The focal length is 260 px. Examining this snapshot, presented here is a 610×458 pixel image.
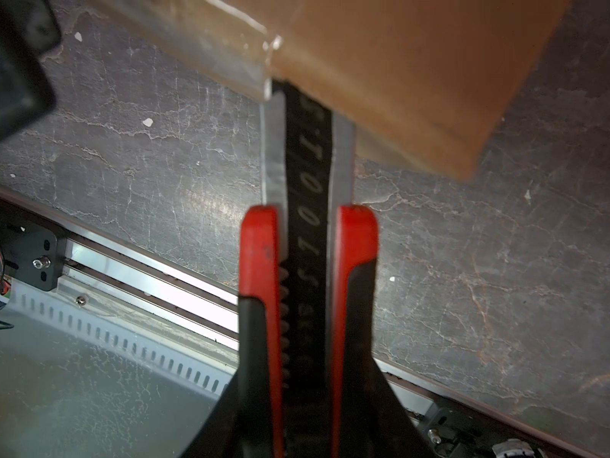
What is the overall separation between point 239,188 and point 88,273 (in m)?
0.192

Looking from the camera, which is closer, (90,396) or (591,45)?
(591,45)

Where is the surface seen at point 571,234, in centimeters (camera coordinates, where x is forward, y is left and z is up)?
(21.6, -22.2, -0.4)

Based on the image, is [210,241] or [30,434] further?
[30,434]

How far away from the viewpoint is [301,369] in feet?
0.220

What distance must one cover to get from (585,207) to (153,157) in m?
0.365

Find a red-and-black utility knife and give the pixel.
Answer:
(308, 166)

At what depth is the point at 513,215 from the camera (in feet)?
0.708

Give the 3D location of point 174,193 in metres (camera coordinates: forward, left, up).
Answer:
(0.237, 0.120, 0.031)

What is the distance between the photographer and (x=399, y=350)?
0.262 metres

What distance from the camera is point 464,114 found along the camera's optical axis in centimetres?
5.1

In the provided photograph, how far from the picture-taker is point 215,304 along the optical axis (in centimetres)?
26.7

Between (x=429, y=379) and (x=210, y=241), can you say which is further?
(x=429, y=379)

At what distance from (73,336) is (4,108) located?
35.7 cm

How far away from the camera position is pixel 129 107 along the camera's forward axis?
21.8 centimetres

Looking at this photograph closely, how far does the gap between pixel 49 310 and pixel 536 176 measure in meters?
0.490

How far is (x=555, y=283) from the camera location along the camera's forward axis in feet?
0.750

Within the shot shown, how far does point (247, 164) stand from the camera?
0.732ft
